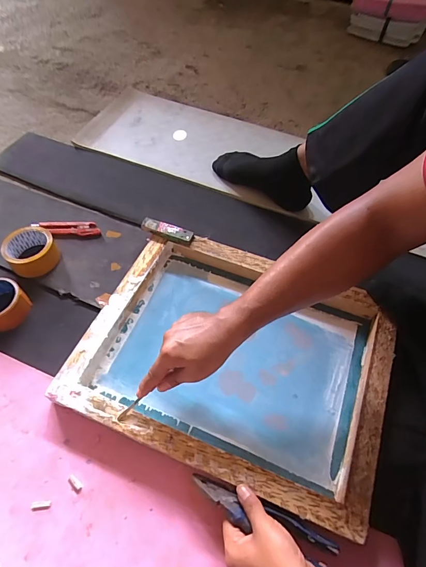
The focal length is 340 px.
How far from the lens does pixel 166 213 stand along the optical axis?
0.780m

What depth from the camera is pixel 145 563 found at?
1.436ft

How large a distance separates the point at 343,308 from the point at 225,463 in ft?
1.083

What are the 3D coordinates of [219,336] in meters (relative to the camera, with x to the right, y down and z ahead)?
(0.008, 0.070, 0.448)

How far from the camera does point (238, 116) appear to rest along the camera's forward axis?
944 mm

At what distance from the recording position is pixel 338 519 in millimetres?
433

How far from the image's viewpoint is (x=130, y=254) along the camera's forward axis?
2.273 feet

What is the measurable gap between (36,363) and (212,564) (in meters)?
0.409

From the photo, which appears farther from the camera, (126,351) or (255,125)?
(255,125)

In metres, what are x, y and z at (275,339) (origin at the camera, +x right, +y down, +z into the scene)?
(0.109, 0.098, 0.600)

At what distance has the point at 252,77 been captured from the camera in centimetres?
99.2

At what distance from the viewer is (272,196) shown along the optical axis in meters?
0.759

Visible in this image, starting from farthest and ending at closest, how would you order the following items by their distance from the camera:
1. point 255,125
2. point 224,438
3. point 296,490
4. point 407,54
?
point 407,54 → point 255,125 → point 224,438 → point 296,490

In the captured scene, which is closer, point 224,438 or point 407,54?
point 224,438

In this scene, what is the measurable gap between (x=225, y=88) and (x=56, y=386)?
35.43 inches

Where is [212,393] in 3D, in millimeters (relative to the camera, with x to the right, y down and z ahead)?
(0, 178, 552)

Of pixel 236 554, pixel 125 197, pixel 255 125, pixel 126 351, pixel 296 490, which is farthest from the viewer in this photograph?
pixel 255 125

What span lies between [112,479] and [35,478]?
0.109 meters

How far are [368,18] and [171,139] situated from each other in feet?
2.694

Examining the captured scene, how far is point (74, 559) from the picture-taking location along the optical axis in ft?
1.439

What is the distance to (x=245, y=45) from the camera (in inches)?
42.43

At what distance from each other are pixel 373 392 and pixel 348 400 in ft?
0.145

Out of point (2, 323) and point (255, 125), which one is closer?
point (2, 323)
